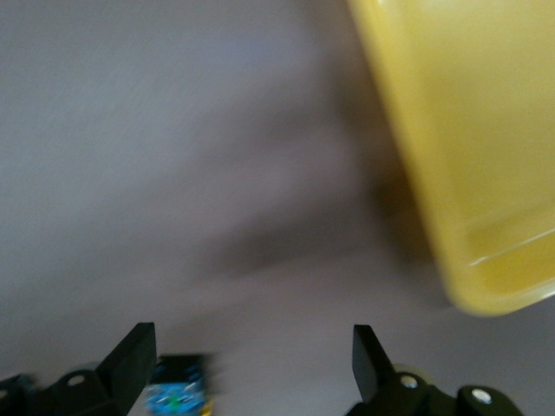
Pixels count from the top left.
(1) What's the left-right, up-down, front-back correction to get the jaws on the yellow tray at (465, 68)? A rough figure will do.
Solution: 5 in right / 5 in up / 2 in forward
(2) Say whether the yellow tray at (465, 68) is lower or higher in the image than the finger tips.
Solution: higher
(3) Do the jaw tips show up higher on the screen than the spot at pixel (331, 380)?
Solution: yes
